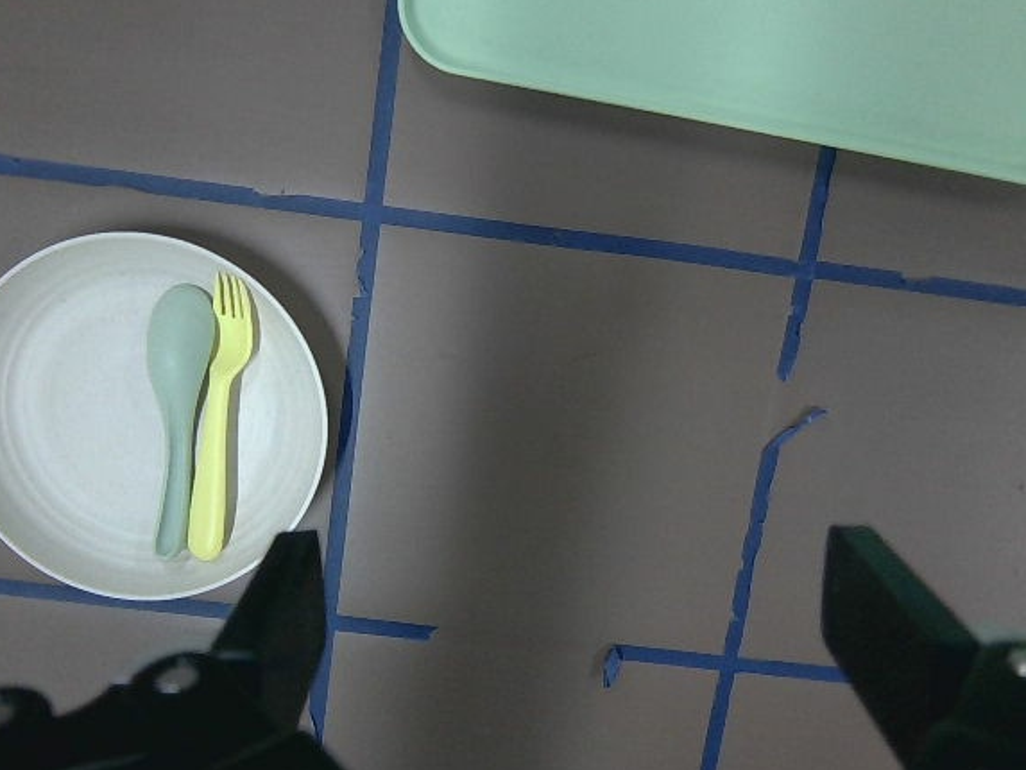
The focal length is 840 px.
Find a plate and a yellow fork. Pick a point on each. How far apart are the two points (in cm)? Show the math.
Plate: at (56, 439), depth: about 46.4 cm
Yellow fork: at (231, 296), depth: about 43.8 cm
Offset in the image plane: about 13.2 cm
Depth offset = 46.4 - 43.8 = 2.6 cm
Distance = sqrt(offset in the image plane^2 + depth offset^2) = sqrt(13.2^2 + 2.6^2) = 13.5 cm
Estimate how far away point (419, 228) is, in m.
0.450
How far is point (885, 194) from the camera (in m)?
0.453
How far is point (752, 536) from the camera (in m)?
0.484
